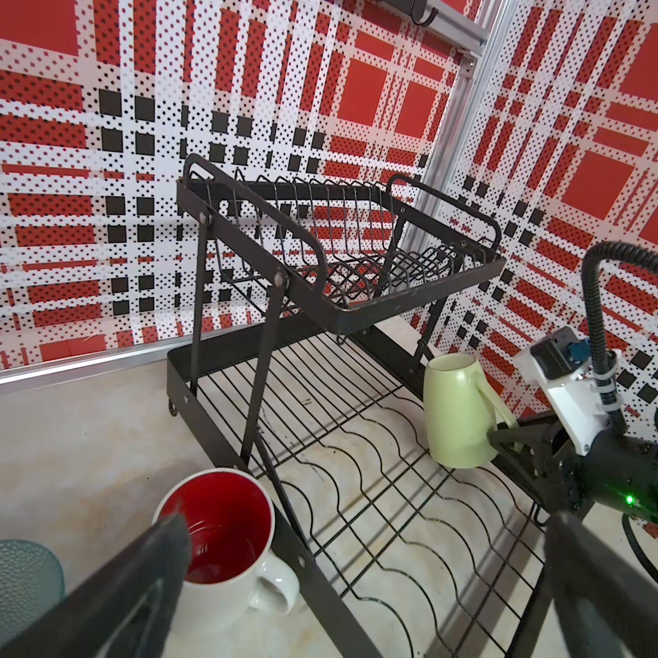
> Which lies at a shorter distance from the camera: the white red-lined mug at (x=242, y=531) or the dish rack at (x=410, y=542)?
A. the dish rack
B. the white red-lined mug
B.
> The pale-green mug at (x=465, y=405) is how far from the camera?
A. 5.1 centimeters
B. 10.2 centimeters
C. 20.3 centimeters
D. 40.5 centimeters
D.
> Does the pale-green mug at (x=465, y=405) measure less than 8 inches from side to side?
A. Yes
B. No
A.
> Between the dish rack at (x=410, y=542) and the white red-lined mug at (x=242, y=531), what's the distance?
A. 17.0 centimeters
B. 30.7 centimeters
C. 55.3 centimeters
A.
